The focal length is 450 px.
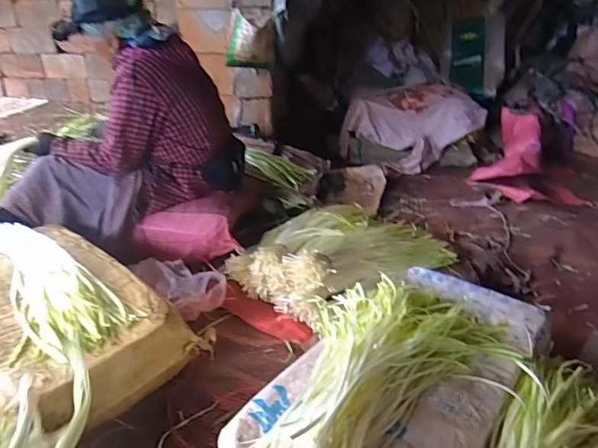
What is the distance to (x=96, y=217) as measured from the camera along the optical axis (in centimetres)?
140.7

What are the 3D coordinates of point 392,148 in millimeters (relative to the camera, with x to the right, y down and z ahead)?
(486, -395, 2361)

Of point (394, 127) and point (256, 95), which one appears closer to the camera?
point (256, 95)

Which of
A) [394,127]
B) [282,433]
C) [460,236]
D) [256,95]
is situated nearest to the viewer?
[282,433]

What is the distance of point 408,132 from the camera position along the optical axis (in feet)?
7.688

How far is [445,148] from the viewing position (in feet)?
7.744

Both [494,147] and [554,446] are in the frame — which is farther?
[494,147]

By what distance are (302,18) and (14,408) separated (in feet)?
5.887

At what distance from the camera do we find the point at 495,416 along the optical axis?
775mm

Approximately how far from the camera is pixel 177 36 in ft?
4.529

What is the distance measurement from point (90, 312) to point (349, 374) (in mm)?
582

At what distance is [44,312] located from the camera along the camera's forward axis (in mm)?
971

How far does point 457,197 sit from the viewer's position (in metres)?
2.066

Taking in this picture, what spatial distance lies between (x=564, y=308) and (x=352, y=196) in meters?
1.045

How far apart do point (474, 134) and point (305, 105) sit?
0.898 m

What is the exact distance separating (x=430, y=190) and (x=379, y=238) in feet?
2.991

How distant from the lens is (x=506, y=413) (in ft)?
2.549

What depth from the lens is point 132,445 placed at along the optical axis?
88.8 cm

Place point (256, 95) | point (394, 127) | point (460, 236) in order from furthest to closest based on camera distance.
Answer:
point (394, 127) → point (256, 95) → point (460, 236)

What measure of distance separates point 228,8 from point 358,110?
826mm

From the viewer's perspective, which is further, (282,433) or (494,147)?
(494,147)

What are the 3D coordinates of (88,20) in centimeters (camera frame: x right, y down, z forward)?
(-59.8, -58.0, 129.1)

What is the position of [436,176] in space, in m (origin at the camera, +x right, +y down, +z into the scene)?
(0.704, -0.244, 2.320)
